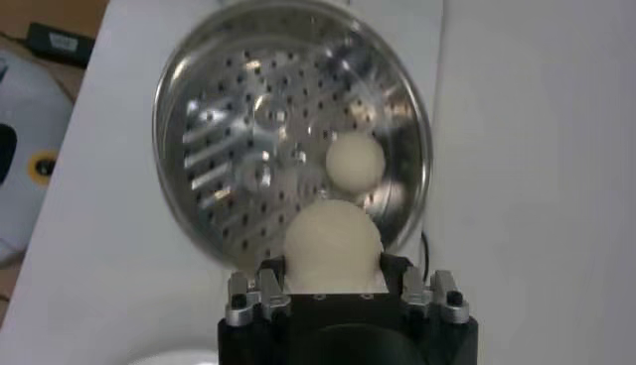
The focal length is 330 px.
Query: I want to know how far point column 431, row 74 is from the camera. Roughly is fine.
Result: Around 69 cm.
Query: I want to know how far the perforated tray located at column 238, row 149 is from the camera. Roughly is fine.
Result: Around 37 cm.
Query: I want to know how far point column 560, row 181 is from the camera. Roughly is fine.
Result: Around 79 cm.
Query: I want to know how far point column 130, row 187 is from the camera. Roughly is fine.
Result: Around 45 cm.
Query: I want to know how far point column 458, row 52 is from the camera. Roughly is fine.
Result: Around 70 cm.
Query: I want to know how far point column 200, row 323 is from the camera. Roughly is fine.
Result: Around 46 cm.
